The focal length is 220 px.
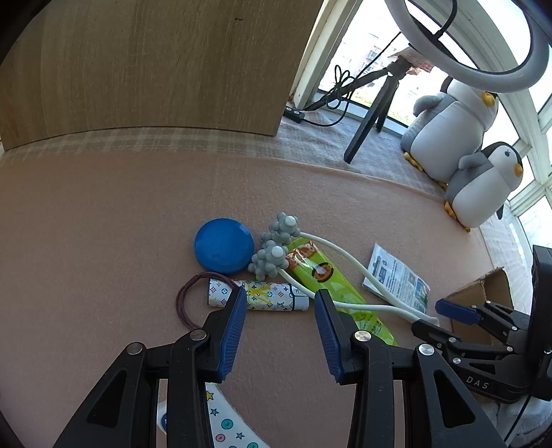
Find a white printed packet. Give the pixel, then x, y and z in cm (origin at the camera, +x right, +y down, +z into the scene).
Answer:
(396, 279), at (13.4, 6.0, 21.2)

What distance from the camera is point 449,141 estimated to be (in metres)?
0.313

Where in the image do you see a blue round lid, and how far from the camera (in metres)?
(224, 249), 0.173 metres

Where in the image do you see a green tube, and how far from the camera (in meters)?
(329, 281), 0.183 meters

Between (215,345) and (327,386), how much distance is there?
0.442 ft

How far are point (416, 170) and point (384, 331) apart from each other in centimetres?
36.5

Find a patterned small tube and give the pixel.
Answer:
[258, 295]

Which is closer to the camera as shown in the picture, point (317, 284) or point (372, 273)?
point (317, 284)

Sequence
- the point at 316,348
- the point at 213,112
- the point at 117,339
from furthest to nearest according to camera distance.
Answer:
the point at 213,112 > the point at 316,348 > the point at 117,339

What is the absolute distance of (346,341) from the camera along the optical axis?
7.2 cm

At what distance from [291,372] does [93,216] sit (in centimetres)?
23.2

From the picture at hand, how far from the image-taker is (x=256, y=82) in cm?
22.7

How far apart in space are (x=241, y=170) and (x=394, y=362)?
8.92 inches

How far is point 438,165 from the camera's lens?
35.8 cm

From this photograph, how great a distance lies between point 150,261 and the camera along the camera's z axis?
16.1cm

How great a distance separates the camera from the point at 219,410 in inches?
3.83

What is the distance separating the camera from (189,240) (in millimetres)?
182

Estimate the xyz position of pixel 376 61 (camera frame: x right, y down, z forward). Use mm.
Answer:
(161, -269, 259)

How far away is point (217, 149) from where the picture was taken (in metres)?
0.250

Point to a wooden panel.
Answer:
(143, 60)

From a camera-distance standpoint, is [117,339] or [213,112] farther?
[213,112]

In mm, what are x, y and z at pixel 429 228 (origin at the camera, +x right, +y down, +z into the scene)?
(251, 4, 296)

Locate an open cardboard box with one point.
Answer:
[482, 295]
